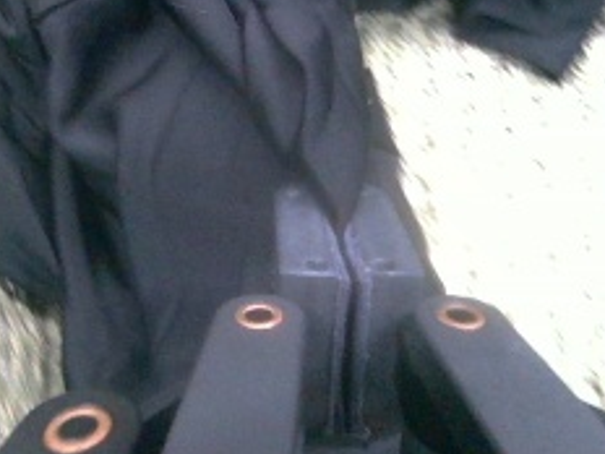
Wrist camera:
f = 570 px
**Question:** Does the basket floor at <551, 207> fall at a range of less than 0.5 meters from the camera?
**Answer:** Yep

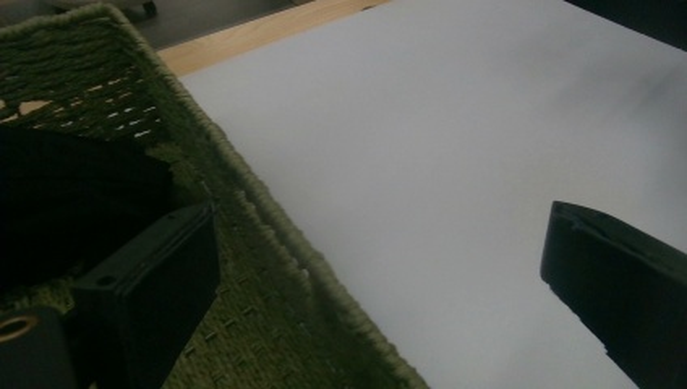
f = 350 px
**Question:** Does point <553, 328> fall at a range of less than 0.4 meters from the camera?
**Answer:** Yep

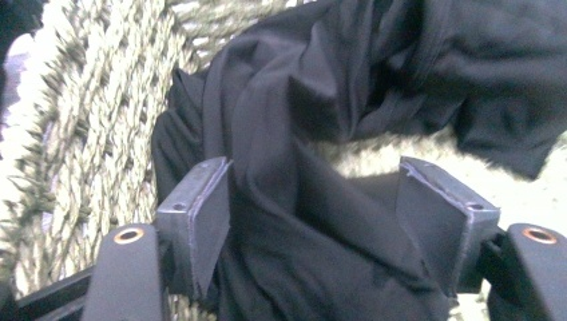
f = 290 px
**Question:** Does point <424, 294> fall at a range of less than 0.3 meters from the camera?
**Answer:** Yep

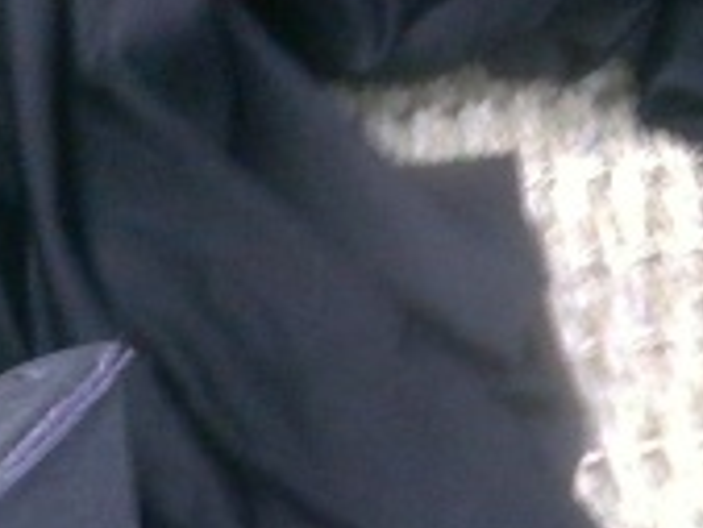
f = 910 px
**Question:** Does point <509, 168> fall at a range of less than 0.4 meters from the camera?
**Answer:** Yep

